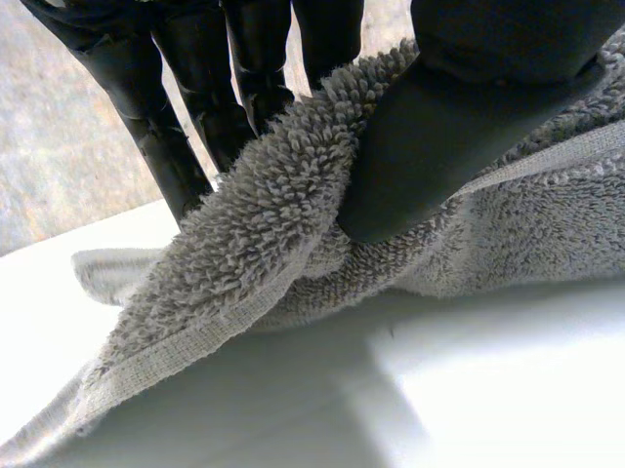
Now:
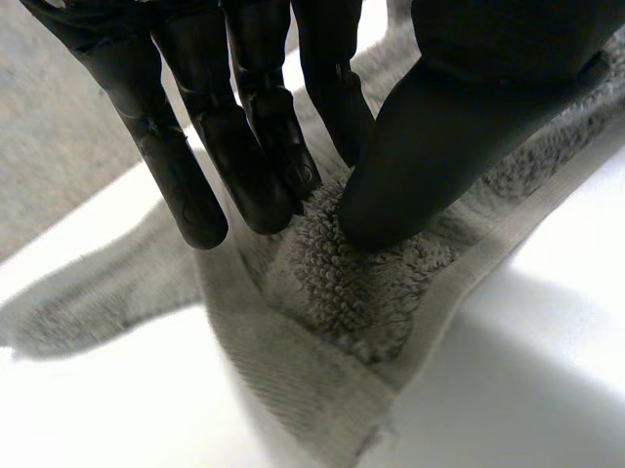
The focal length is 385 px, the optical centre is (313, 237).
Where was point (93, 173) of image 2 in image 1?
[155, 186]
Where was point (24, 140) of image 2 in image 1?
[113, 146]
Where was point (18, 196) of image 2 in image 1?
[90, 187]
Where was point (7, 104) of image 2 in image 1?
[111, 116]
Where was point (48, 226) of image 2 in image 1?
[103, 218]
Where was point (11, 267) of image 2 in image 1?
[62, 243]
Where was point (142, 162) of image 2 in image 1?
hidden
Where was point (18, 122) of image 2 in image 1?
[113, 131]
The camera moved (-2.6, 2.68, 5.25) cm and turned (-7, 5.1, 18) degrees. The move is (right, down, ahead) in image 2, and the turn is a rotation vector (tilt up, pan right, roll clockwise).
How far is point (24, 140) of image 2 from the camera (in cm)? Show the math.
Same point in image 1: (113, 146)
Lens distortion: small
Without the rotation = (113, 146) rotated by (7, -5.1, -18) degrees = (33, 168)
Parallax in y = 168 - 140 = 28 px
Pixels from centre = 168 - 237 = -69 px
Depth = (focal length * move down - pixels from centre * move ahead) / parallax = (385 * 2.68 - (-69) * 5.25) / 28 = (1031.8 - (-362.25)) / 28 = 1394.05 / 28 = 49.8 cm
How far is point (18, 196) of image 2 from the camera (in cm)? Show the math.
Same point in image 1: (90, 187)
Lens distortion: small
Without the rotation = (90, 187) rotated by (7, -5.1, -18) degrees = (26, 218)
Parallax in y = 218 - 196 = 22 px
Pixels from centre = 218 - 237 = -19 px
Depth = (focal length * move down - pixels from centre * move ahead) / parallax = (385 * 2.68 - (-19) * 5.25) / 22 = (1031.8 - (-99.75)) / 22 = 1131.55 / 22 = 51.4 cm
